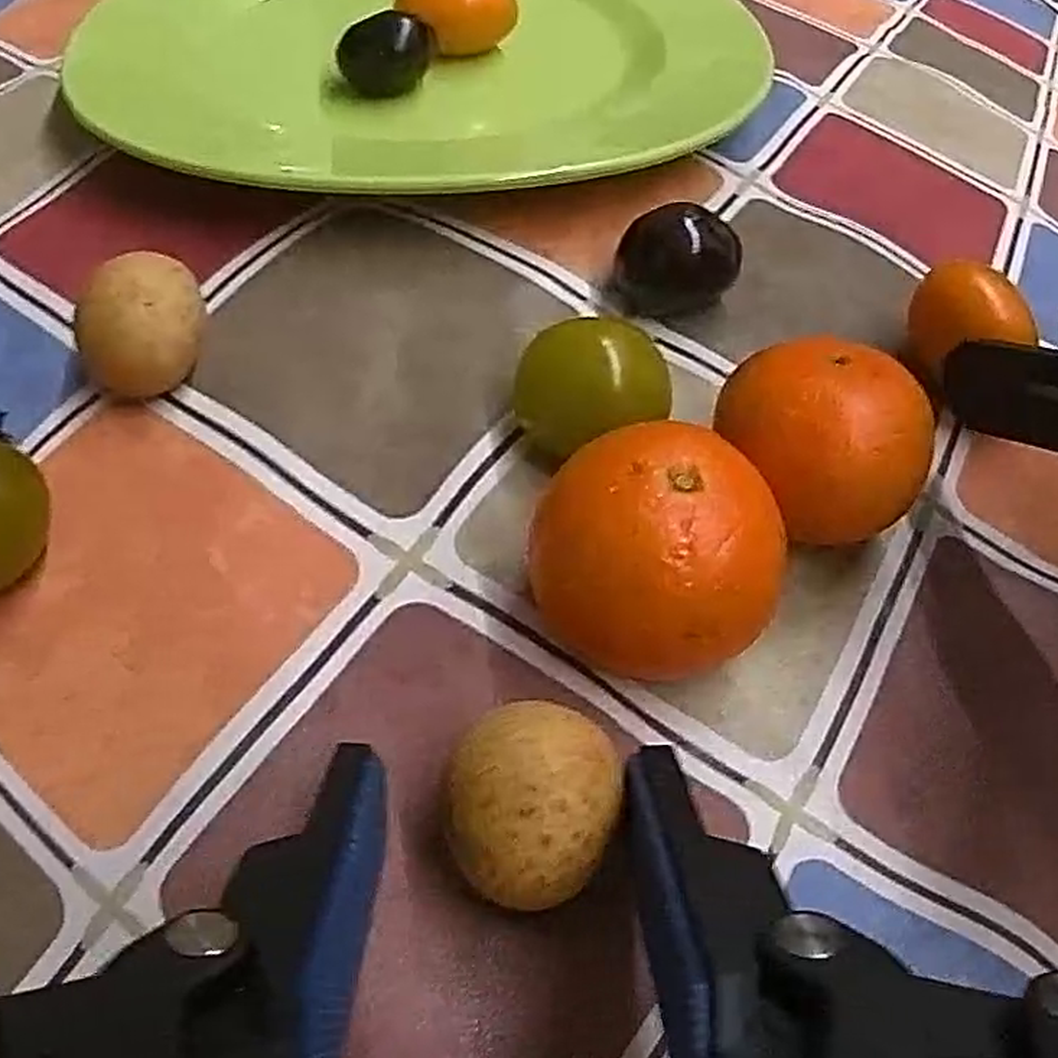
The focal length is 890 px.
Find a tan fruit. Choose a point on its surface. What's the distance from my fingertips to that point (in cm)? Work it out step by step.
Where the fingertips would meet: at (501, 776), depth ≈ 13.1 cm
Tan fruit: at (536, 824), depth ≈ 10.9 cm
Forward = object depth - fingertip depth = 10.9 - 13.1 = -2.2 cm
Right of the fingertips ≈ 0.4 cm
Down from the fingertips ≈ 0.1 cm
Total distance = sqrt(forward^2 + right^2 + down^2) = sqrt((-2.2)^2 + 0.4^2 + 0.1^2) = 2.2 cm
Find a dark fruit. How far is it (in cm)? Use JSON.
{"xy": [383, 51], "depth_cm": 21.4}
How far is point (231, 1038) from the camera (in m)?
0.069
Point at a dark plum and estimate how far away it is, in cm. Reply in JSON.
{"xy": [676, 261], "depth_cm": 17.8}
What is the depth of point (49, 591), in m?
0.144
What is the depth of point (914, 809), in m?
0.133
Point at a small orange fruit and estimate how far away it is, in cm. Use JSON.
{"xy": [458, 7], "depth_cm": 22.7}
